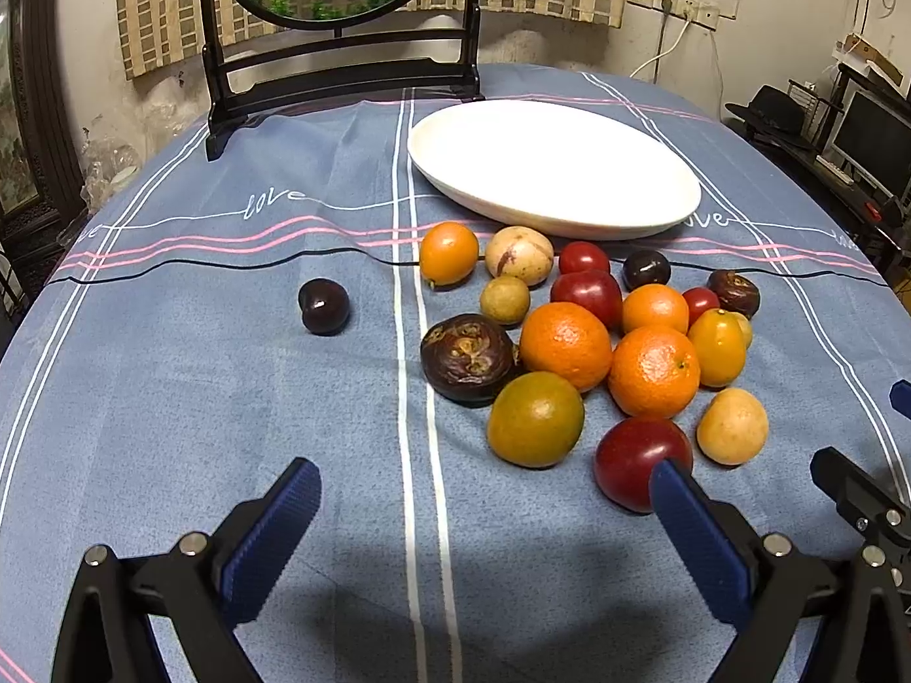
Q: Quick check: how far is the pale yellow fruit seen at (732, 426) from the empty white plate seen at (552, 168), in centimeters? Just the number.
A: 27.6
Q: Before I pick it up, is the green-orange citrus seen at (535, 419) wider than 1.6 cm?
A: yep
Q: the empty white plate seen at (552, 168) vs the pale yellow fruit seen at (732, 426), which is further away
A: empty white plate
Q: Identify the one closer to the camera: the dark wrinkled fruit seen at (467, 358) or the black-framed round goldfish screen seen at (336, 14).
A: dark wrinkled fruit
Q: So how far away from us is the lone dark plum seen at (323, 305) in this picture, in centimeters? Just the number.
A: 20.2
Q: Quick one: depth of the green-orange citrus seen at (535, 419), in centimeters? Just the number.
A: 15.1
